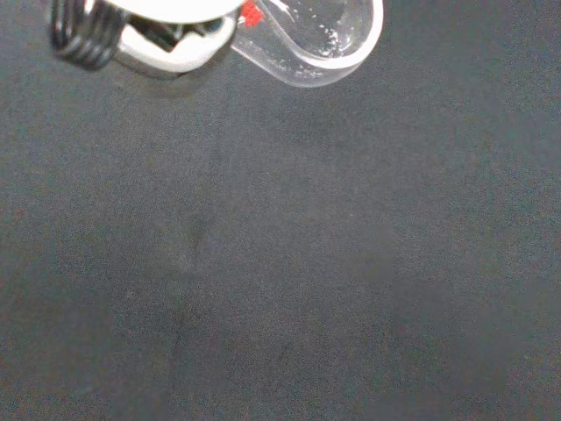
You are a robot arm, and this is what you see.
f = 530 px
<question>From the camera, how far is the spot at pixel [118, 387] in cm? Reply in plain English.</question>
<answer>The spot at pixel [118, 387] has a depth from the camera of 19.5 cm.</answer>
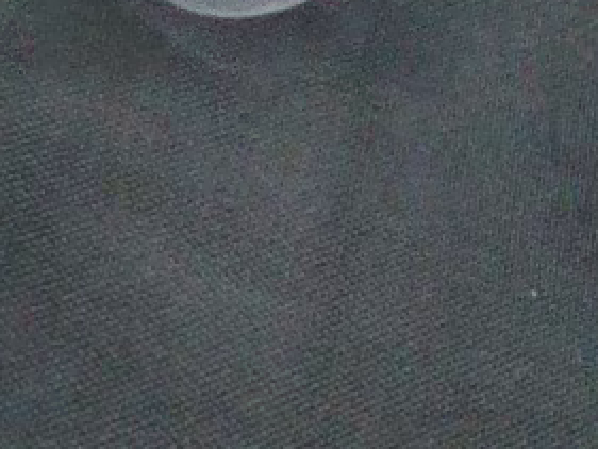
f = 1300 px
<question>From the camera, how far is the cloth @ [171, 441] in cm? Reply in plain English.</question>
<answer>The cloth @ [171, 441] has a depth from the camera of 13.7 cm.</answer>
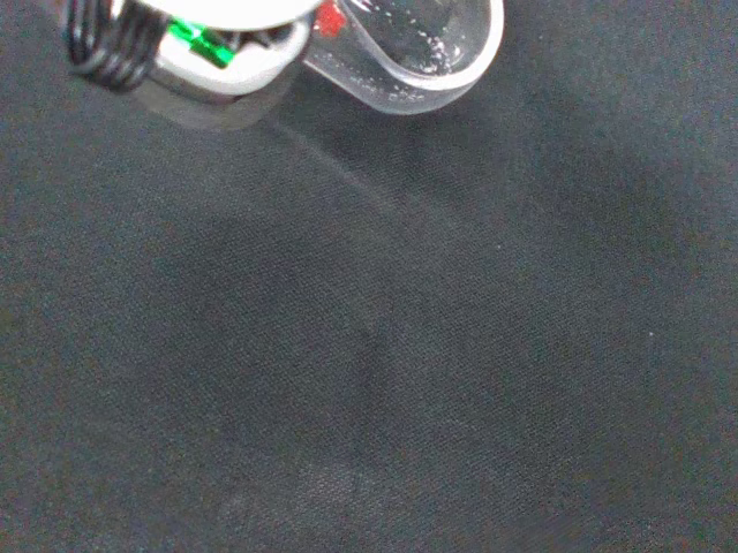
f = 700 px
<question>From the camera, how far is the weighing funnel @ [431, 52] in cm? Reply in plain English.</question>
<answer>The weighing funnel @ [431, 52] has a depth from the camera of 17.2 cm.</answer>
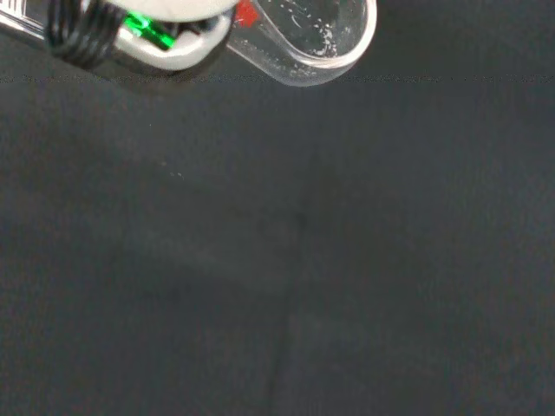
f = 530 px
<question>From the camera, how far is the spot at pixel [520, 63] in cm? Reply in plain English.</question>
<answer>The spot at pixel [520, 63] has a depth from the camera of 62.4 cm.</answer>
